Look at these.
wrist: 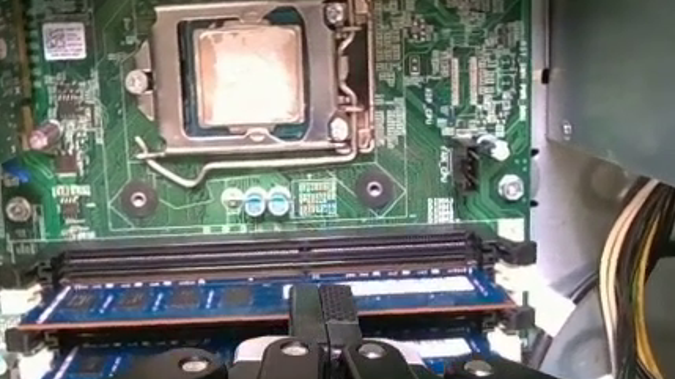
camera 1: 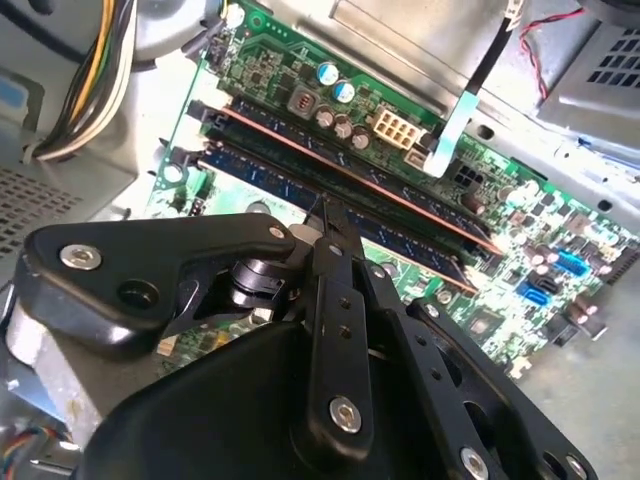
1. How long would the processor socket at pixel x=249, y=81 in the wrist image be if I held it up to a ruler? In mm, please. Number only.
74
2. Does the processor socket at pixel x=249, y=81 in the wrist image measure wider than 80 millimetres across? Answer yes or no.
No
